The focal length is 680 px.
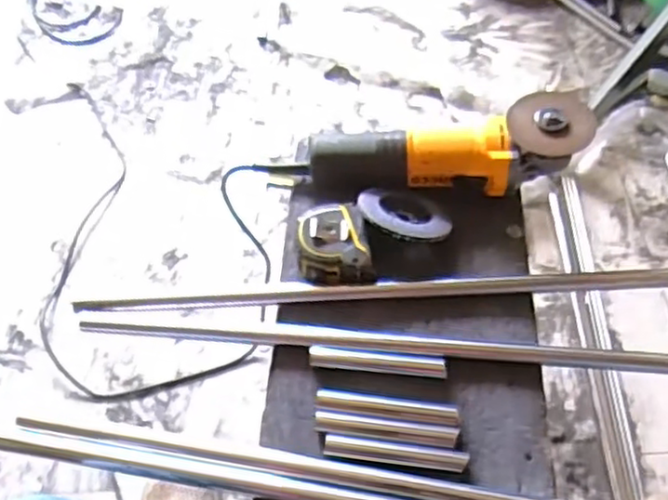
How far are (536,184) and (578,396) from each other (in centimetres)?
38.3

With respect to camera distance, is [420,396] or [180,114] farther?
[180,114]

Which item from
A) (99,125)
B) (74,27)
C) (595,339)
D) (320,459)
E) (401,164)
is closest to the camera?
(320,459)

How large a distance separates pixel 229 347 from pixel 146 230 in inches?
10.96

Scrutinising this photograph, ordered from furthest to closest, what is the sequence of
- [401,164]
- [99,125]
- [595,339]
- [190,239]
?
[99,125] → [190,239] → [595,339] → [401,164]

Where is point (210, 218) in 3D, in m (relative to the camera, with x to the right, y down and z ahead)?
(-0.218, -0.055, 1.204)

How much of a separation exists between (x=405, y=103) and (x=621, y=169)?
1.367ft

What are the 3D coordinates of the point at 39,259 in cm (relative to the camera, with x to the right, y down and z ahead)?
(-50.6, 1.7, 117.1)

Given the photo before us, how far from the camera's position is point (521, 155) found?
0.676 meters

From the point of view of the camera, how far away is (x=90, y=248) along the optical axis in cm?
117.4

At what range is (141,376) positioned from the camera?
1047 millimetres

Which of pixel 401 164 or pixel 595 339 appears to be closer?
pixel 401 164

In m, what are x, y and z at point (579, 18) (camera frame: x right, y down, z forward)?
(0.518, -0.490, 1.441)

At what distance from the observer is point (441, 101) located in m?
1.310

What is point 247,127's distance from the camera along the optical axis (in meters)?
1.320

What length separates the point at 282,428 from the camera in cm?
60.2

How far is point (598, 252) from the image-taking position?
3.765ft

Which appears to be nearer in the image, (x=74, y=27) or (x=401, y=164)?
(x=401, y=164)

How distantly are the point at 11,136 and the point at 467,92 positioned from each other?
2.924ft

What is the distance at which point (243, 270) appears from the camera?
1152 millimetres

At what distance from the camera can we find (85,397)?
1037mm

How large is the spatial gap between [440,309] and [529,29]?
96.8cm

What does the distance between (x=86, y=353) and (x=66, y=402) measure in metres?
0.079
